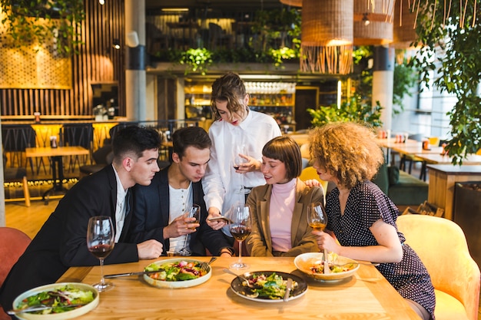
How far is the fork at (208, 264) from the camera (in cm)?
215.2
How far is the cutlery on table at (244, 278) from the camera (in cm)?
200.4
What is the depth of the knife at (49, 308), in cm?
169.8
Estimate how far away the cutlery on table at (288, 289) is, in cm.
188.8
